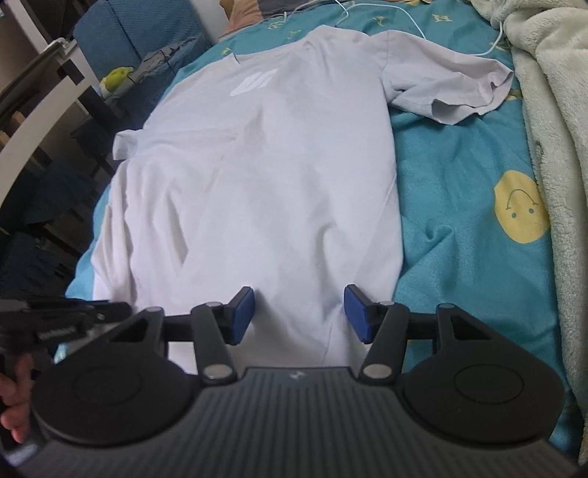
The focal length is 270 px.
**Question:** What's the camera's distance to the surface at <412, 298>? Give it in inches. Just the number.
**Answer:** 5.6

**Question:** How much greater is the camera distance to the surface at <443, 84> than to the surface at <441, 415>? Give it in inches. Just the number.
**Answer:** 8.2

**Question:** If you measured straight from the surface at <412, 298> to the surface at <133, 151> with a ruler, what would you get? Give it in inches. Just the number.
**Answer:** 21.9

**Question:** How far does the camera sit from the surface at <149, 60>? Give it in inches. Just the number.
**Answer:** 33.7

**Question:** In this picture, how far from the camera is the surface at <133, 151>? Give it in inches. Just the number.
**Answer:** 18.5

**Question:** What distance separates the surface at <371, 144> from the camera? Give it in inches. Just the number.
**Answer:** 8.6

